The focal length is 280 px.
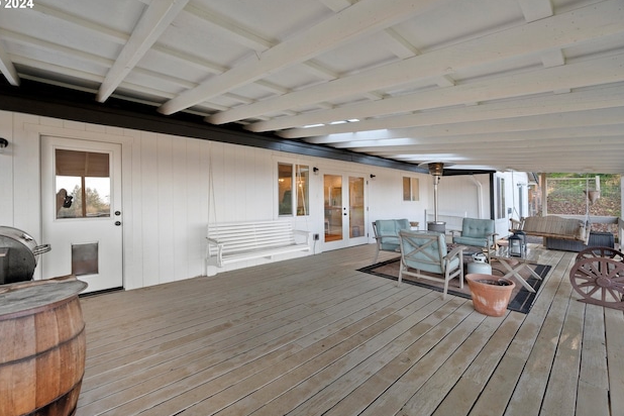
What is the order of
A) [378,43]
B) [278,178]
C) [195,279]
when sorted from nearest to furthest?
[378,43], [195,279], [278,178]

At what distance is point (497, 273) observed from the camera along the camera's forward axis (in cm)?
476

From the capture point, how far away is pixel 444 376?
6.47 feet

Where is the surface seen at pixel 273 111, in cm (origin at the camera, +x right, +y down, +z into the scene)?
(-48, -119, 351)

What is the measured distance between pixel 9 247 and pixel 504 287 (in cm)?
428

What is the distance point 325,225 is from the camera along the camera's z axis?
6.70 metres

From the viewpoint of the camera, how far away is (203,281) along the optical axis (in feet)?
14.1

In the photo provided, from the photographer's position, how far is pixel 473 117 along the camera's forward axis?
3361mm

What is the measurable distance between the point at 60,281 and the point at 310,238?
193 inches

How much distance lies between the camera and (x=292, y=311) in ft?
10.2

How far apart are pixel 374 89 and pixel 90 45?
2.44 m

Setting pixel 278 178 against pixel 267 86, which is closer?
pixel 267 86

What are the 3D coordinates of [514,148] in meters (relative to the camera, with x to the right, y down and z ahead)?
(3.72, -1.09, 5.24)

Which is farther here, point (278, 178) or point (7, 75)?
point (278, 178)

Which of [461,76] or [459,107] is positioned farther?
[459,107]

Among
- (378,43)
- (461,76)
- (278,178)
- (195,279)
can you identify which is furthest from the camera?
(278,178)

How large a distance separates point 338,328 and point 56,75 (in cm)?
400

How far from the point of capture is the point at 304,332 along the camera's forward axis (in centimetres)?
262

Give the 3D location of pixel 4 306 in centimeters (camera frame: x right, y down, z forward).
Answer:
(-129, 41, 118)

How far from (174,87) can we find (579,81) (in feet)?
12.5

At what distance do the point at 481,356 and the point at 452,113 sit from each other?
2616 millimetres

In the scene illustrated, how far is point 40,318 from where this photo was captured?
117 cm

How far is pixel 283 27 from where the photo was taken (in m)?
2.06
